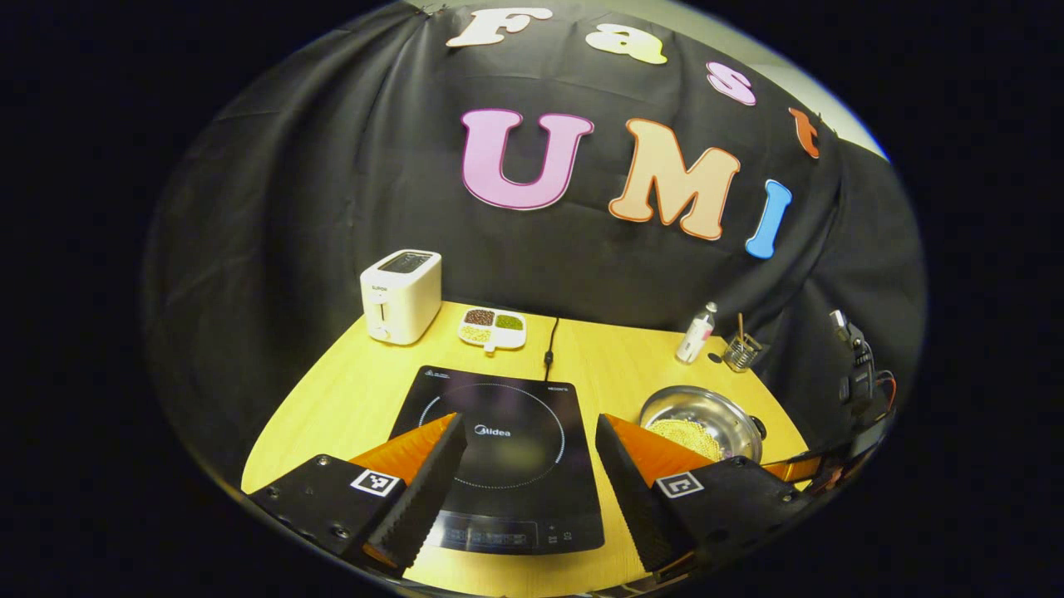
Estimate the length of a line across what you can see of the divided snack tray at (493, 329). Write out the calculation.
Physical size ~ 15.5 cm
Edge pixels: (458, 327), (525, 333)
Size in the image = sqrt((525 - 458)**2 + (333 - 327)**2) = 67 px
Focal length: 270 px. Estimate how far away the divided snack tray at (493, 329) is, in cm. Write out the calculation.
Depth = focal length * physical size / size in the image = 270 * 15.5 / 67 = 62.5 cm
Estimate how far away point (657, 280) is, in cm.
67.2
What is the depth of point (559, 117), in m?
0.478
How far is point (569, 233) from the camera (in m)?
0.630
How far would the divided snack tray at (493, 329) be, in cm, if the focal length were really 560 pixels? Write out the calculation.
Depth = focal length * physical size / size in the image = 560 * 15.5 / 67 = 129.6 cm
